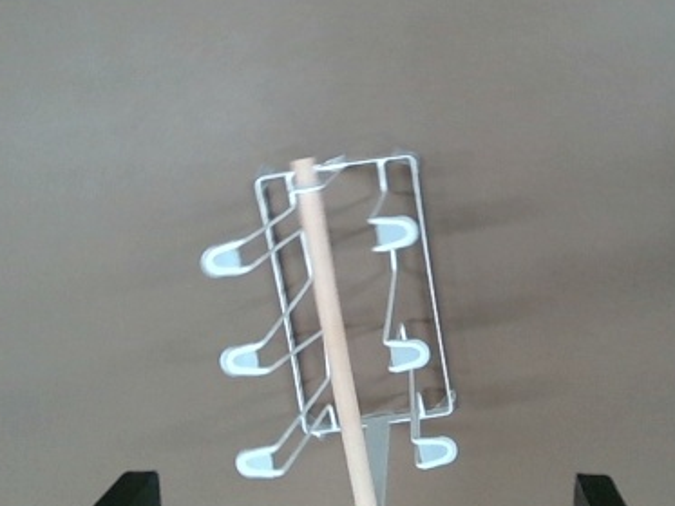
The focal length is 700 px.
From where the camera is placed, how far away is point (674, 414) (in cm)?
59.7

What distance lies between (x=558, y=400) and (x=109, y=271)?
40.8 centimetres

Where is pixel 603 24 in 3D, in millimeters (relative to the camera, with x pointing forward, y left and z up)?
(546, -215, 185)

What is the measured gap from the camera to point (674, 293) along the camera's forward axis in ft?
1.90

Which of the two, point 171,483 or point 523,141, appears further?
point 171,483

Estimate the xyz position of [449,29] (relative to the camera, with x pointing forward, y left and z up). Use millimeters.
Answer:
(560, -91, 181)

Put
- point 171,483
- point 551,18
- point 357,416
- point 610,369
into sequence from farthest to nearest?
1. point 171,483
2. point 610,369
3. point 551,18
4. point 357,416

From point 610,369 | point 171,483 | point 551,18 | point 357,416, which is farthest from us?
point 171,483

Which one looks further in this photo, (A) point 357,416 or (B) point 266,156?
(B) point 266,156

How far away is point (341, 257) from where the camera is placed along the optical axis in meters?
0.60

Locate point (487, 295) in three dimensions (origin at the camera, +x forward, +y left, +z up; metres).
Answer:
(0.596, -0.130, -0.037)

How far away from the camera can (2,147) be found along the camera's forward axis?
0.62 m

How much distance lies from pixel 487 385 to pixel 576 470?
11.6 centimetres

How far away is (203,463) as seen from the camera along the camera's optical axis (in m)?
0.65

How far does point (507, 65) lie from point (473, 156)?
7.8cm

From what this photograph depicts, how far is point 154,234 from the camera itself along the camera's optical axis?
0.62 meters

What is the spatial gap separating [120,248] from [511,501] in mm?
415

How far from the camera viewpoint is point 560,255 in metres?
0.58

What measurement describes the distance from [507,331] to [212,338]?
0.26 meters

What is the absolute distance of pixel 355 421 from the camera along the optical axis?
17.40 inches

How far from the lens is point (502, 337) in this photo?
60.1 centimetres

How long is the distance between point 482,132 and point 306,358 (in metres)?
0.25

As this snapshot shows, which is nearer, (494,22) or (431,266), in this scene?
(494,22)
